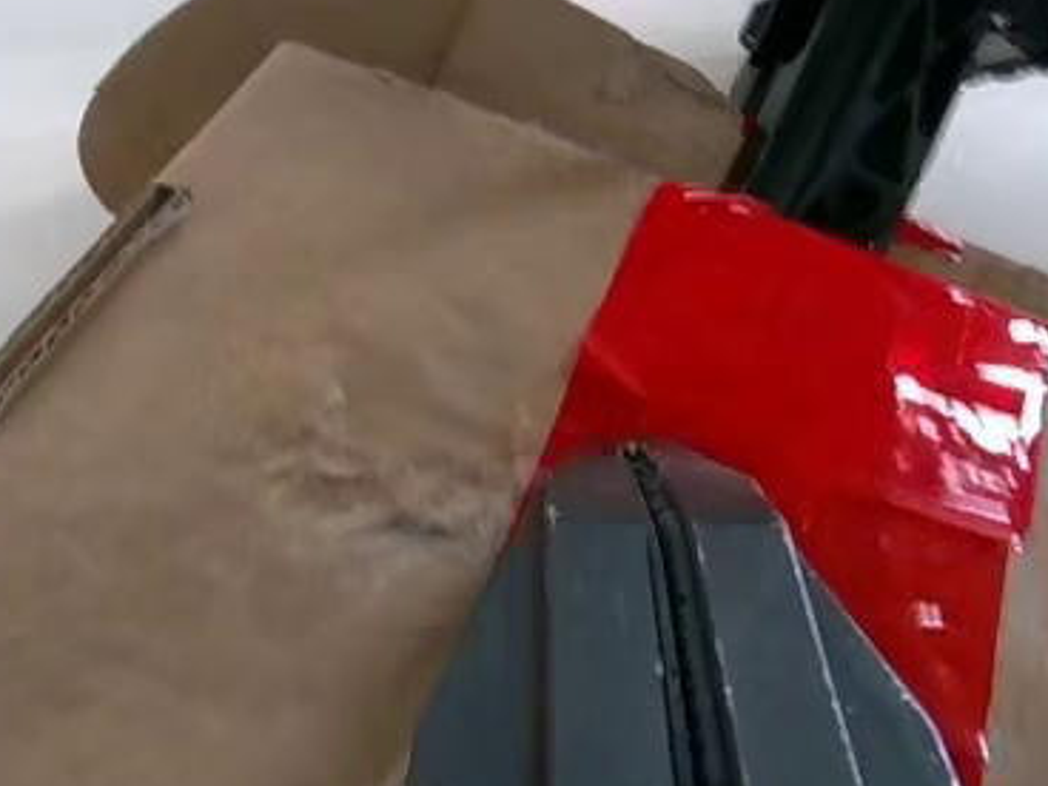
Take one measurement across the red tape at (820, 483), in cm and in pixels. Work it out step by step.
Real size ≈ 4.3 cm
Edge pixels: (569, 380), (1003, 559)
Size in pixels = √((1003 − 569)² + (559 − 380)²) = 469 px
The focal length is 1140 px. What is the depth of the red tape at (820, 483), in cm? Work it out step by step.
Depth = focal length × real size / size in pixels = 1140 × 4.3 / 469 = 10.5 cm
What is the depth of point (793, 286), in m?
0.116
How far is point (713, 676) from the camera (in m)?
0.063
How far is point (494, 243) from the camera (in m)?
0.119
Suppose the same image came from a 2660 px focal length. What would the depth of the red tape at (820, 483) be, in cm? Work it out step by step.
Depth = focal length × real size / size in pixels = 2660 × 4.3 / 469 = 24.4 cm
